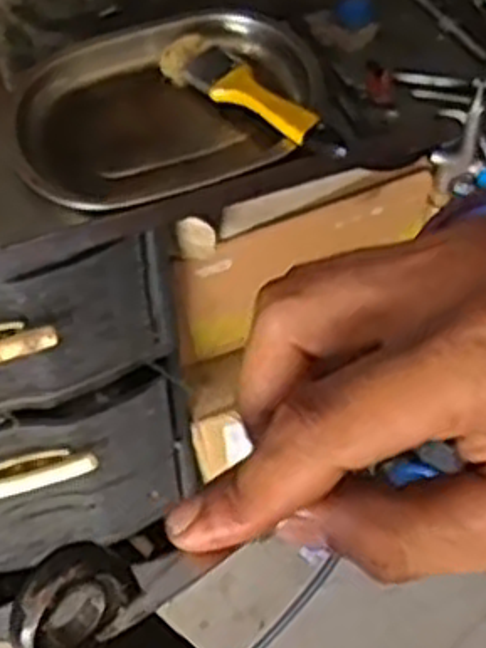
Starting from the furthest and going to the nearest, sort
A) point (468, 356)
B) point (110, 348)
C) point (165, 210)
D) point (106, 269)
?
1. point (110, 348)
2. point (106, 269)
3. point (165, 210)
4. point (468, 356)

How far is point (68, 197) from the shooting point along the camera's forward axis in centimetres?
68.6

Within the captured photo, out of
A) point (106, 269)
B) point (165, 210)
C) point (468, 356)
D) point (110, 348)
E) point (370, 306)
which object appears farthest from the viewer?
point (110, 348)

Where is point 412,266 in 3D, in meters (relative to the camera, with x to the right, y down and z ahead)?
(0.042, -0.015, 0.261)

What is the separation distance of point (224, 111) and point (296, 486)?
52.7 cm

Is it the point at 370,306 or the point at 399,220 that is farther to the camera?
the point at 399,220

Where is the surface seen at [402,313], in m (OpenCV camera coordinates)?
(0.040, -0.003, 0.261)

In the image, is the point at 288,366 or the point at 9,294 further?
the point at 9,294

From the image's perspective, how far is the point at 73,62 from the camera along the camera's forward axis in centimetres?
76.3

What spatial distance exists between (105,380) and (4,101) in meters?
0.27

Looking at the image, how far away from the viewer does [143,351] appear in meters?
0.90

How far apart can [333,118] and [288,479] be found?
531 millimetres

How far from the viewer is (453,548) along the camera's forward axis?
0.26 m

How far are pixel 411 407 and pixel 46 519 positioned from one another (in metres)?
0.94

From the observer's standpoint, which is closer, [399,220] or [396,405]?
[396,405]

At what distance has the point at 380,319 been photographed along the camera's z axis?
26.2 centimetres

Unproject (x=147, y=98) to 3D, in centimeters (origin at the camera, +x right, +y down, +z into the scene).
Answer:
(-7.0, -16.6, 74.6)

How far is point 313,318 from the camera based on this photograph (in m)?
0.27

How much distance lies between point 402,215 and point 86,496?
43.2 cm

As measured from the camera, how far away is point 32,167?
2.271 feet

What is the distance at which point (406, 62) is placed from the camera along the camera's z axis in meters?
0.76

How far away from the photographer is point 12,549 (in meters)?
1.15

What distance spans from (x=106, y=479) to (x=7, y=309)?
333 millimetres
